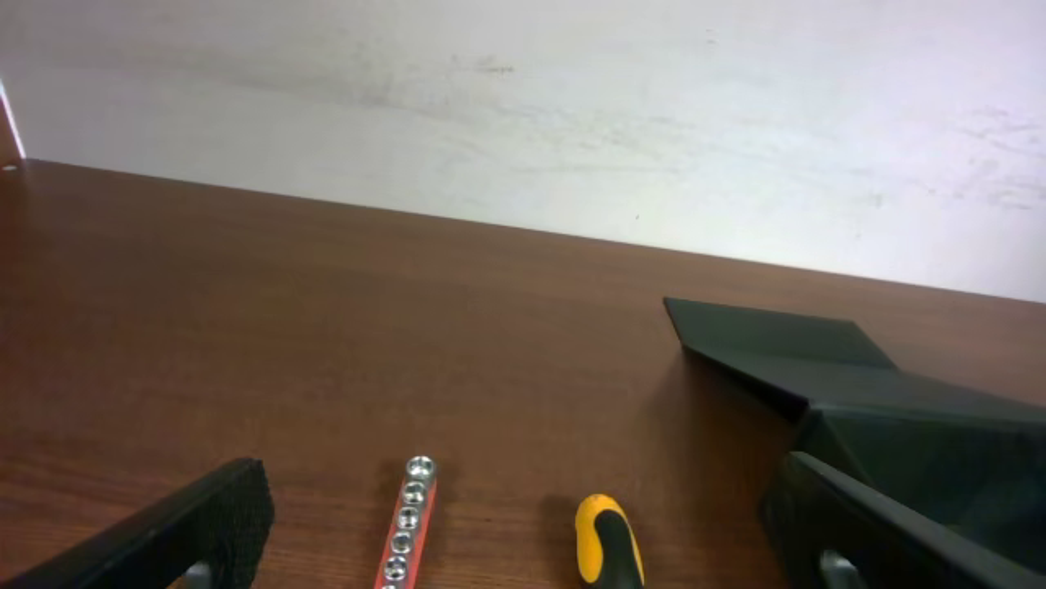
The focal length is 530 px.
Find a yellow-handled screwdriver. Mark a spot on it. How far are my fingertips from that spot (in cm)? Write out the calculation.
Where the fingertips would meet: pixel (519, 483), depth ≈ 9.5 cm
Yellow-handled screwdriver: pixel (608, 548), depth ≈ 24.3 cm
Ahead = object depth - fingertip depth = 24.3 - 9.5 = 14.8 cm
Right of the fingertips ≈ 3.9 cm
Down from the fingertips ≈ 8.2 cm
Straight-line distance = sqrt(ahead^2 + right^2 + down^2) = sqrt(14.8^2 + 3.9^2 + 8.2^2) = 17.4 cm
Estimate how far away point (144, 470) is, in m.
0.27
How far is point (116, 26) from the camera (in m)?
0.52
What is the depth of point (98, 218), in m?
0.49
